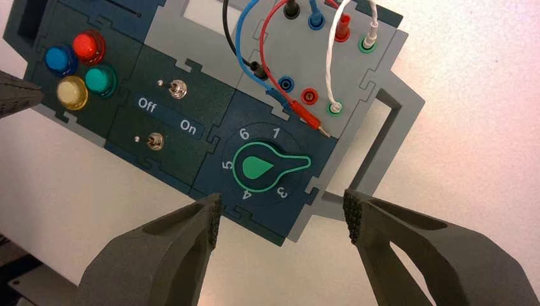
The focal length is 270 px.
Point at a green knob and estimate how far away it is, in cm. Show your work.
Pixel: (262, 167)
Edge pixels: (262, 192), (275, 150)
Span in the image = sqrt((275 - 262)^2 + (192 - 150)^2) = 44 px
Actual span ≈ 3.5 cm
Distance = focal length * actual span / span in the image = 270 * 3.5 / 44 = 21.5 cm
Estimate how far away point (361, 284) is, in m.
0.30
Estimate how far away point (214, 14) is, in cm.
23.2
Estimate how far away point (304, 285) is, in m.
0.31
